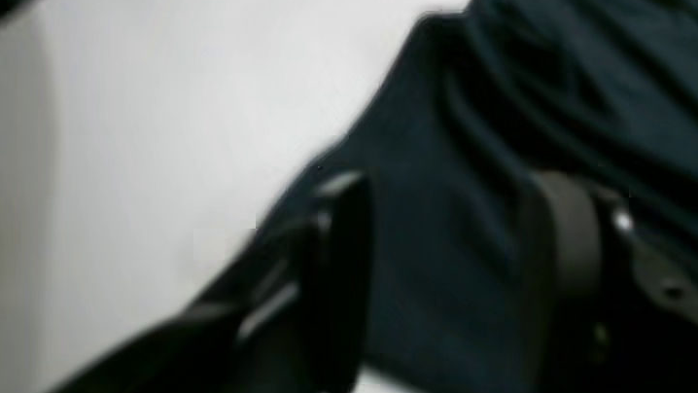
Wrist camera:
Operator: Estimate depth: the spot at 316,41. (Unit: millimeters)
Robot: 289
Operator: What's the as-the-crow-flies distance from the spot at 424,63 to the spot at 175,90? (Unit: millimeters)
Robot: 120
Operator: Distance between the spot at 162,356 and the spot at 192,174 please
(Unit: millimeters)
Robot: 185
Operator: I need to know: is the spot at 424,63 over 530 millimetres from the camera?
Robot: no
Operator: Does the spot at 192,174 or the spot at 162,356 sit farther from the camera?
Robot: spot at 192,174
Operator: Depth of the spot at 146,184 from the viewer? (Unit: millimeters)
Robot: 245
